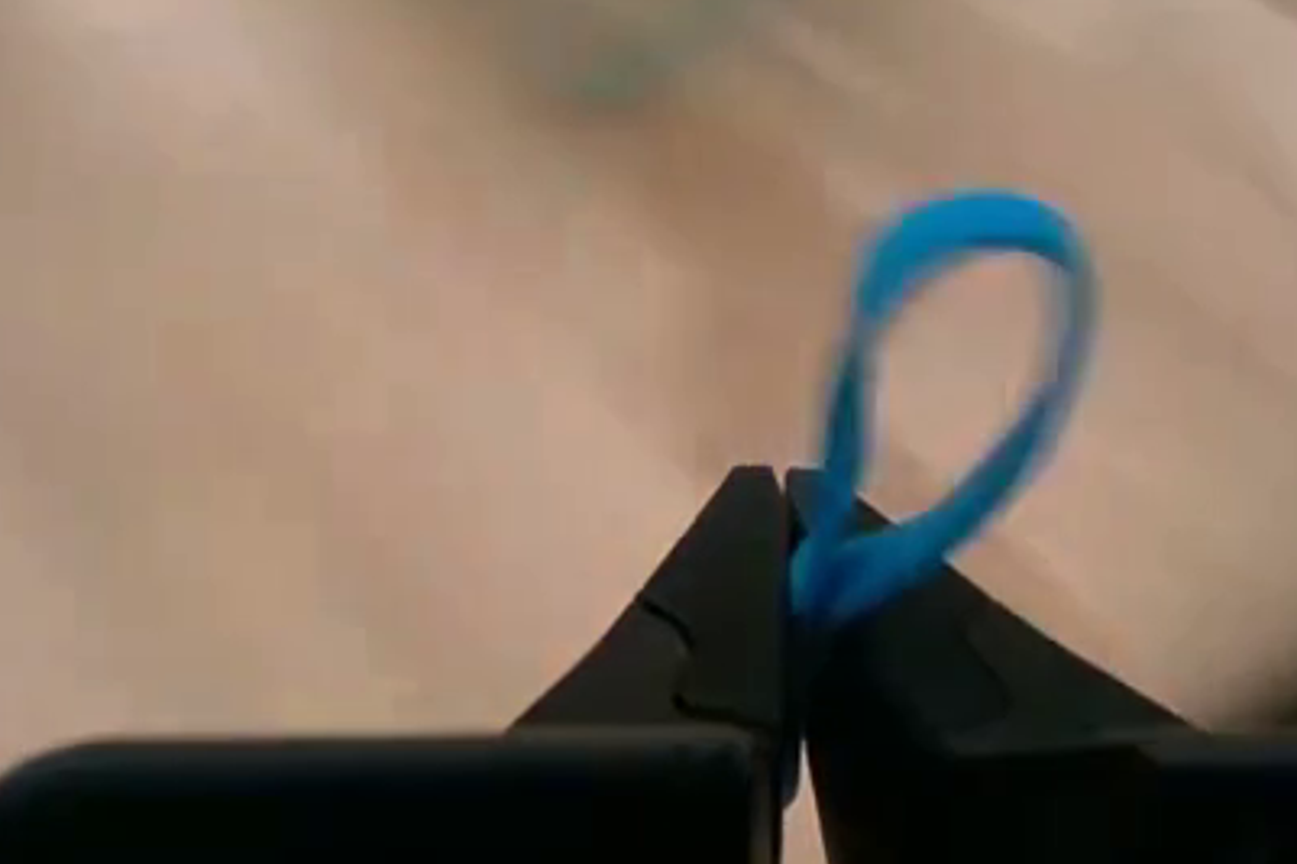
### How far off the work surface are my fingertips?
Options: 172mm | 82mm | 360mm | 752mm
172mm

